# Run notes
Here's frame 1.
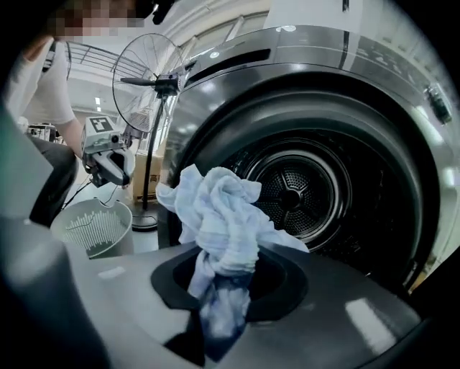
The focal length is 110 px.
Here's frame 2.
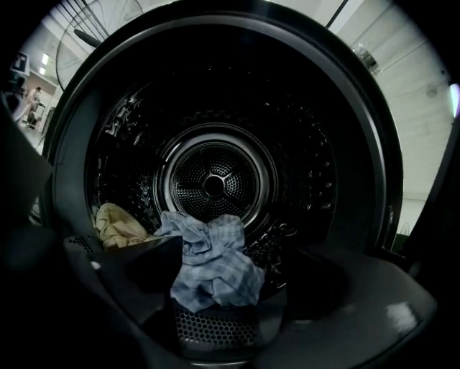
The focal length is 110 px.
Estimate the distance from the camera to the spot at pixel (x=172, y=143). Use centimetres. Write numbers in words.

Forty-six centimetres.

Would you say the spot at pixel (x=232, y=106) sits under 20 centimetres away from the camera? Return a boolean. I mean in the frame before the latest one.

True

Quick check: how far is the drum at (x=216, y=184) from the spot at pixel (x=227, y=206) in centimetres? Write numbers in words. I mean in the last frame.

Twelve centimetres.

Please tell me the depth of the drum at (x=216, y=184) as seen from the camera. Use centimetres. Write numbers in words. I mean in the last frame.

Fifty-two centimetres.

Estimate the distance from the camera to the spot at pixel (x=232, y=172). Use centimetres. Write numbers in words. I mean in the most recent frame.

Fifty-two centimetres.

